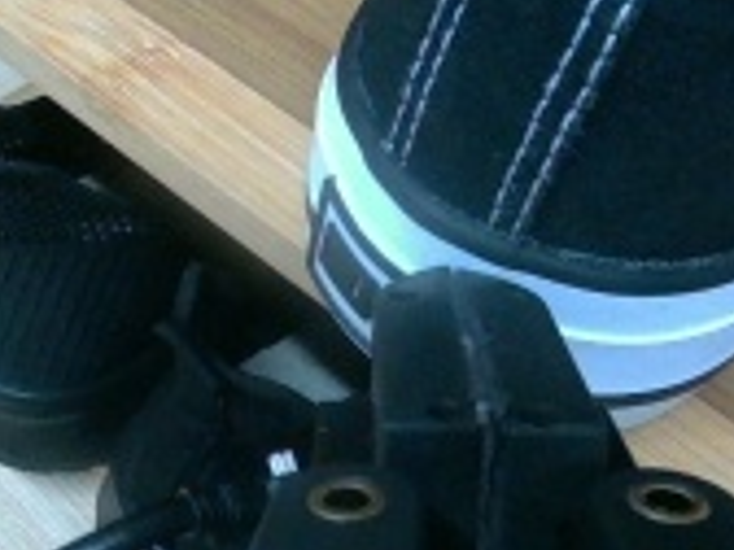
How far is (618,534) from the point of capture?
0.227 feet

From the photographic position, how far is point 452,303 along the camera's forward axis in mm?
95

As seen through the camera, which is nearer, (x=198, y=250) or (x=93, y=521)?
(x=198, y=250)

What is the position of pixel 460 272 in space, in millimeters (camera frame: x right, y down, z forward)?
(10, 0, 103)

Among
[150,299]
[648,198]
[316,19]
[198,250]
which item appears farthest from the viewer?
[150,299]

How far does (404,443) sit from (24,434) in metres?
0.229

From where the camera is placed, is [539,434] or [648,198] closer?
[539,434]

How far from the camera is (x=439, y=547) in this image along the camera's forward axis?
0.080 m

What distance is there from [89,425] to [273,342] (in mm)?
99

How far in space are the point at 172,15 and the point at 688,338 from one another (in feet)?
0.363

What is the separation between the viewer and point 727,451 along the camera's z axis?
0.133m

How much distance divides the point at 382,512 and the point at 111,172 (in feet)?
0.663

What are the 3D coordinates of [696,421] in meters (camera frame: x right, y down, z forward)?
(0.047, 0.021, 0.135)

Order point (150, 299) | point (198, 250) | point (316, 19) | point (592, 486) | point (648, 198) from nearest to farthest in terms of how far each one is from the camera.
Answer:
point (592, 486) < point (648, 198) < point (316, 19) < point (198, 250) < point (150, 299)

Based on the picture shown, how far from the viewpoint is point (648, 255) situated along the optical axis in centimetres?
11.5

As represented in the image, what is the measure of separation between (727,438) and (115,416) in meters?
0.202

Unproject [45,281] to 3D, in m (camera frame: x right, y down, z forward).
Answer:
(-0.085, 0.002, 0.251)

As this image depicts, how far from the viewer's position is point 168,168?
0.500ft

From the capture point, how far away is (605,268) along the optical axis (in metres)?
0.114

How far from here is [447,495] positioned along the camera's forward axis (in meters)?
0.080

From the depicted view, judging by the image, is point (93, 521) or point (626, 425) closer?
point (626, 425)

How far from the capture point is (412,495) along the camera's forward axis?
7.4 cm
